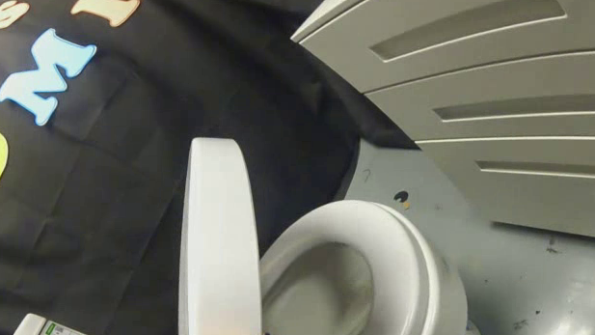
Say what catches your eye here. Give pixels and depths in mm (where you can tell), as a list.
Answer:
- grey floor (564, 301)
- grey drawer cabinet (516, 98): 250 mm
- toilet lid (220, 243)
- seat (410, 283): 240 mm

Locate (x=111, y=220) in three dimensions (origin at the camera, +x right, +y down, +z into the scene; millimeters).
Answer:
(-602, 181, 885)

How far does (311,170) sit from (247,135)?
0.280m

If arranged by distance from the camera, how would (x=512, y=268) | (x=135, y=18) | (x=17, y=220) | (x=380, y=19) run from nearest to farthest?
1. (x=380, y=19)
2. (x=512, y=268)
3. (x=17, y=220)
4. (x=135, y=18)

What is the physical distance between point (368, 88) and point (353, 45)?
8.4 centimetres

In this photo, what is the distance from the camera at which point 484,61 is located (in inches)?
9.26

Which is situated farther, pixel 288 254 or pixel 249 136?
pixel 249 136

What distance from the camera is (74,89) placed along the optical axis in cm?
88.7

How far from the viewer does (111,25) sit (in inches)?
37.69

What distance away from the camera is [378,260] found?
0.287 m

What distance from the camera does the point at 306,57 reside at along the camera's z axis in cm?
112.3

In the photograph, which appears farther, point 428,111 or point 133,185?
point 133,185

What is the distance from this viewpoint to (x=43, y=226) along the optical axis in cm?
78.6

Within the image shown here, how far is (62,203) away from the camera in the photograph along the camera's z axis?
82.6 cm

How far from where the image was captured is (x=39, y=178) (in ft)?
2.633

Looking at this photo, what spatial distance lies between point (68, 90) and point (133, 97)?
25.8 cm

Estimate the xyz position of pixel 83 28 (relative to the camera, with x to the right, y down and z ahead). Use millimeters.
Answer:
(-805, -666, 915)

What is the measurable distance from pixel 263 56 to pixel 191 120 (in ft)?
1.291
